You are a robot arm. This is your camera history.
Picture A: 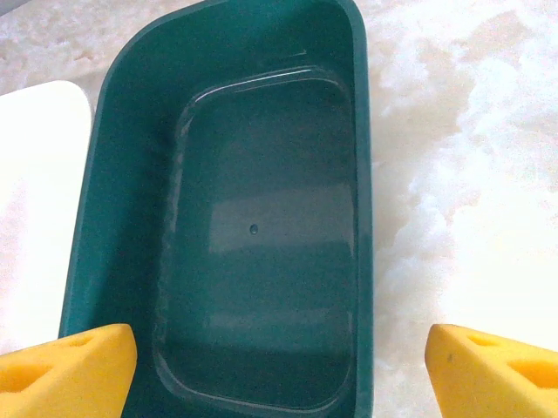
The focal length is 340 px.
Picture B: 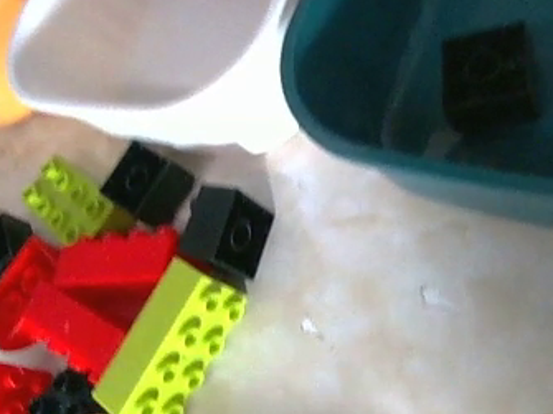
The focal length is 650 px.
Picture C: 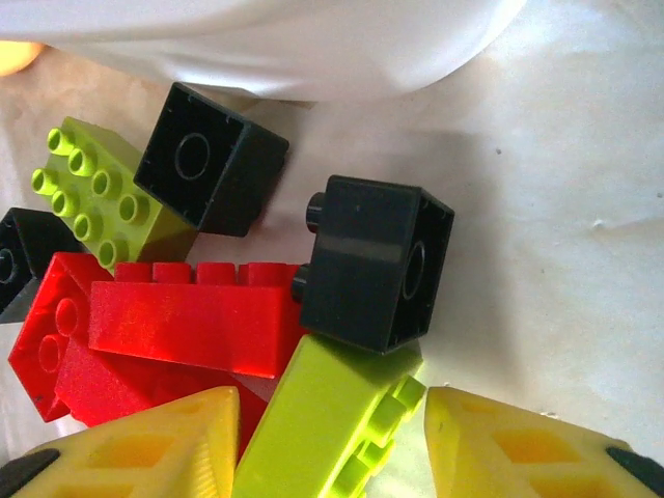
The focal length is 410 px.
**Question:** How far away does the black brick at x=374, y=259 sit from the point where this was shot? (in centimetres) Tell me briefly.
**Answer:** Around 7.5 centimetres.

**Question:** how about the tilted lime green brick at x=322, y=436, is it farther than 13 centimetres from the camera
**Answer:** No

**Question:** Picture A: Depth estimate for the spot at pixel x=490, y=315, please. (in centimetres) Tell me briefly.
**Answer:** Looks like 16.5 centimetres.

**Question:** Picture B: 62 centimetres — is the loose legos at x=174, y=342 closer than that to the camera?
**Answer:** Yes

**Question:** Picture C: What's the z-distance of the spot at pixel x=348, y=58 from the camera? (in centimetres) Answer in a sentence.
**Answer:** The spot at pixel x=348, y=58 sits about 7.9 centimetres away.

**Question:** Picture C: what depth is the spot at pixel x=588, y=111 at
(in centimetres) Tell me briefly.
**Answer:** Roughly 8.7 centimetres from the viewpoint.

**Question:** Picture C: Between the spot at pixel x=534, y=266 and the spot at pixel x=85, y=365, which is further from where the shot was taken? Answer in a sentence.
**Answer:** That's the spot at pixel x=85, y=365.

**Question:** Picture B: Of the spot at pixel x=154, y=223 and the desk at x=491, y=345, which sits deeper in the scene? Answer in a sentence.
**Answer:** I think the spot at pixel x=154, y=223.

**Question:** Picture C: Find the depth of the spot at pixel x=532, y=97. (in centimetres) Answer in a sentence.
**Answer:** The depth is 9.3 centimetres.

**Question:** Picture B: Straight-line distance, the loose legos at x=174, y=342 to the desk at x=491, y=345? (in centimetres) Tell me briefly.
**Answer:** Best guess: 11.9 centimetres.

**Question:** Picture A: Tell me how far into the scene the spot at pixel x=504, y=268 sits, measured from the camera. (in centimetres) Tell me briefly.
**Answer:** 16.7 centimetres from the camera.

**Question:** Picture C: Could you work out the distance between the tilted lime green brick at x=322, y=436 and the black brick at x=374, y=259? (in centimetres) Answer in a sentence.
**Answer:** The distance is about 3.5 centimetres.

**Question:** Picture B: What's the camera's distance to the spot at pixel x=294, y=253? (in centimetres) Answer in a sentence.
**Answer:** It's roughly 27.6 centimetres from the lens.

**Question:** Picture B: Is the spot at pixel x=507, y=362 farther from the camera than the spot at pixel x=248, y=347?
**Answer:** No

